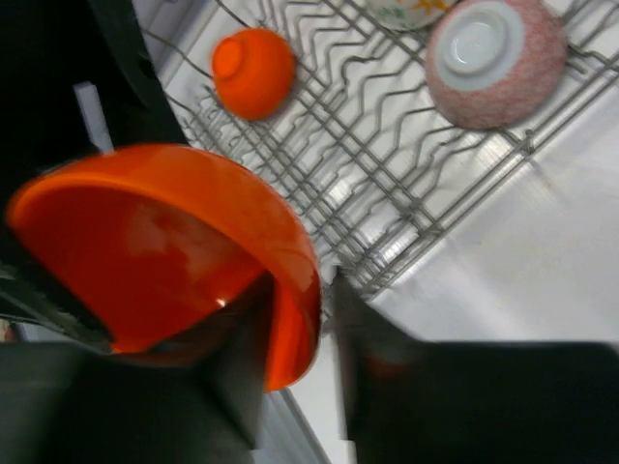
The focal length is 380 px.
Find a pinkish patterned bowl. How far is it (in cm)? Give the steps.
Pixel: (497, 53)
Edge pixels: (426, 64), (564, 64)
Size in pixels = 564 - 426 = 138 px
Actual size ~ 10.8 cm
Depth = focal length * actual size / size in pixels = 380 * 10.8 / 138 = 29.7 cm
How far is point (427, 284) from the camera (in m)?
0.38
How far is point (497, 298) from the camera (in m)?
0.34
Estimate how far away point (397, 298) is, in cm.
39.3
